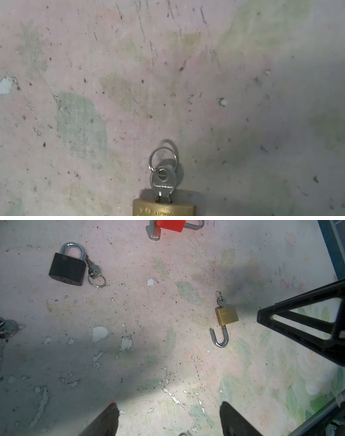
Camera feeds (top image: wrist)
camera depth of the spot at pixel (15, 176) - 17.3 centimeters
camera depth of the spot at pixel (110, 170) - 15.5 centimeters
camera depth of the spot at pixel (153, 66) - 15.6 centimeters
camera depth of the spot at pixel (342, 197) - 12.1 centimeters
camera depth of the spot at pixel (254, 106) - 13.8 centimeters
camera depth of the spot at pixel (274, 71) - 13.8 centimeters
